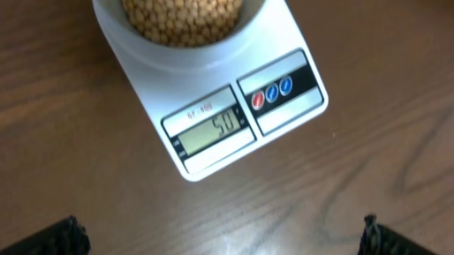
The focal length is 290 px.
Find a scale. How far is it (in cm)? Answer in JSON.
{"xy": [230, 92], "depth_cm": 24.7}
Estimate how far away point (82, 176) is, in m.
0.249
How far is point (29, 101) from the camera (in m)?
0.244
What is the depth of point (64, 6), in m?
0.248
